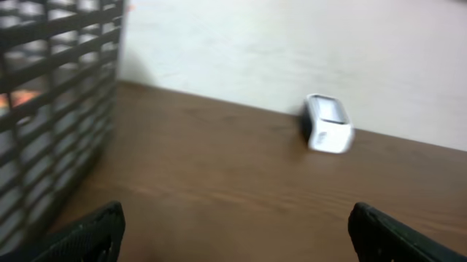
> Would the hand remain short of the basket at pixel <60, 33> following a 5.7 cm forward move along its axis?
yes
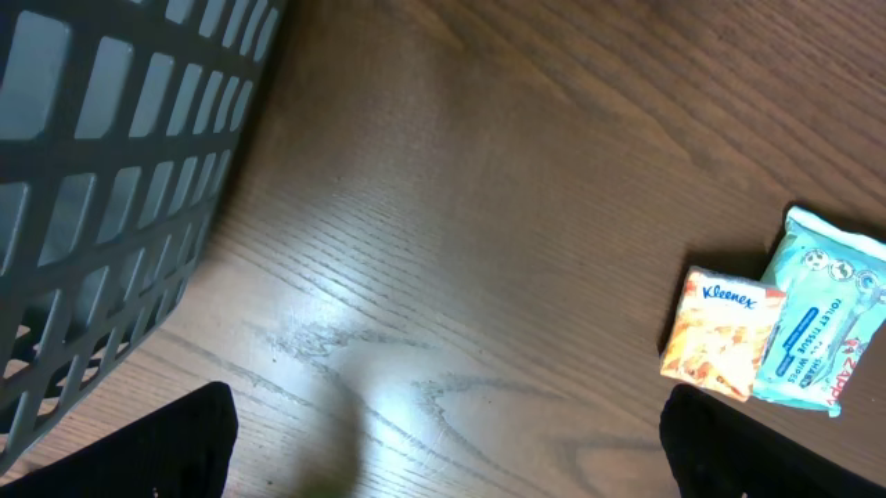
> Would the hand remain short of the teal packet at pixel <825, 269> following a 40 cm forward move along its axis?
no
